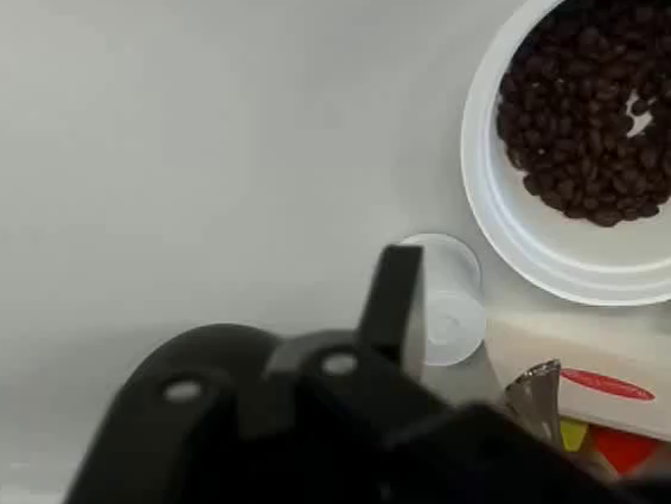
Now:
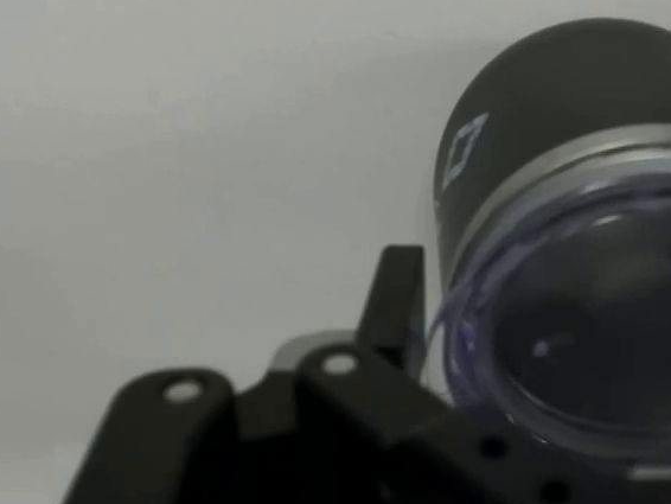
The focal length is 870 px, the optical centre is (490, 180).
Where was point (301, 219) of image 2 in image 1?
[31, 443]
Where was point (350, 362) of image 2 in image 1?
on the gripper
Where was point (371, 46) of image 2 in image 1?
[70, 337]
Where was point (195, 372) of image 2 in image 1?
on the gripper
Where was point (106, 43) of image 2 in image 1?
out of view
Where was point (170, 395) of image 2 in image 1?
on the gripper
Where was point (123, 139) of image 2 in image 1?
out of view
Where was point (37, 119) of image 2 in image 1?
out of view
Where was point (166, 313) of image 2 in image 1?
out of view
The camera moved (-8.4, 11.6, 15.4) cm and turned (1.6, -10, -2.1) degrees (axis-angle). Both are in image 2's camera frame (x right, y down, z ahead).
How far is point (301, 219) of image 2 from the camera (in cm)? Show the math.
Same point in image 1: (31, 443)
Lens distortion: small
Corrected for the turn = (31, 443) rotated by (-1.6, 10, 2.1) degrees = (199, 436)
Disparity in y = 436 - 219 = 217 px
Pixels from centre = 436 - 180 = 256 px
Depth = (focal length * move down - pixels from centre * move ahead) / disparity = (870 * 11.6 - 256 * 15.4) / 217 = (10092 - 3942.4) / 217 = 6149.6 / 217 = 28.3 cm
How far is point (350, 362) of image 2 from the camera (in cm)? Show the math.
Same point in image 1: it moves with the camera, so can't triangulate
Estimated depth: about 11.5 cm
